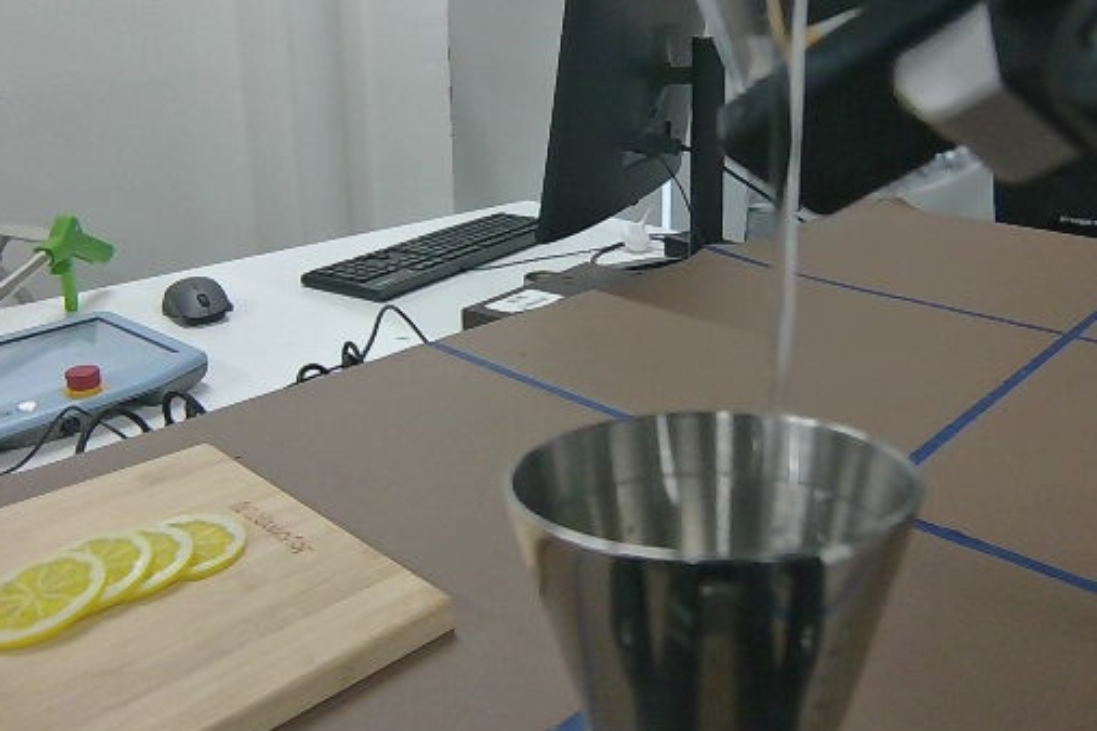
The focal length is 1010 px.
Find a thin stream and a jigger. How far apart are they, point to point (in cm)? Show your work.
Thin stream: at (786, 208), depth ≈ 18.4 cm
Jigger: at (715, 578), depth ≈ 18.5 cm
Difference in the image plane ≈ 6.9 cm
Depth difference = 18.5 − 18.4 = 0.1 cm
Total distance = √(difference in the image plane² + depth difference²) = √(6.9² + 0.1²) = 6.9 cm
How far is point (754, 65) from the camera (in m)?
0.175
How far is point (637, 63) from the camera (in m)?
1.128
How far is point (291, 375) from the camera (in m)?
1.039
